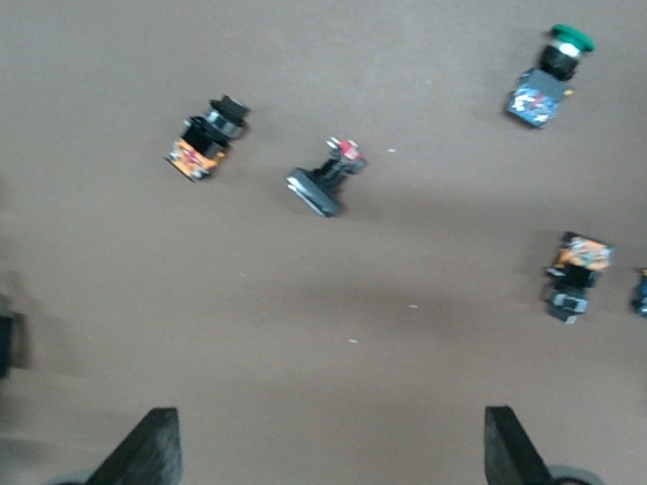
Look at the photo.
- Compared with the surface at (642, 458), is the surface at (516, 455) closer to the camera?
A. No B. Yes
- B
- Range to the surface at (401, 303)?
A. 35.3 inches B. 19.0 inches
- B
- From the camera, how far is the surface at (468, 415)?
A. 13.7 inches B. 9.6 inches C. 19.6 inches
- C
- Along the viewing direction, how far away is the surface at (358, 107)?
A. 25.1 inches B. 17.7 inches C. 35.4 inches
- B
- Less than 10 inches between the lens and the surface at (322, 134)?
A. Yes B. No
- B
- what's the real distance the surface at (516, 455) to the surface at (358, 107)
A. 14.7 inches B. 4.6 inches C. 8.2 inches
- A
